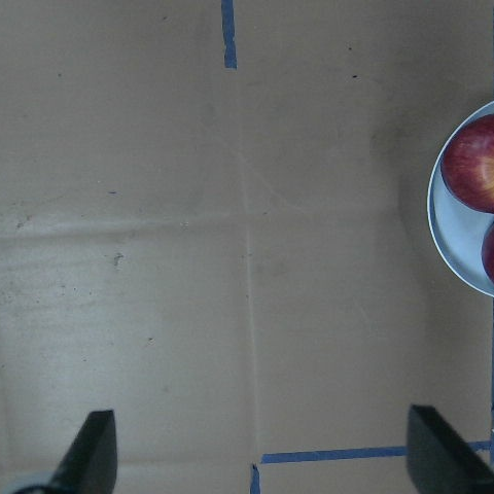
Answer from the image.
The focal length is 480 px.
lateral offset of the plate at pixel (458, 226) from the gripper fingers? Use centimeters. Positive means right.
19.9
Ignoring left-right and up-down, how far ahead of the fingers along the tool axis is the plate at pixel (458, 226)? Use centimeters.
27.4
wrist cam: the plate at pixel (458, 226) above or below the jaws' center line, how far
Use centimeters. Count up as positive.
5.1
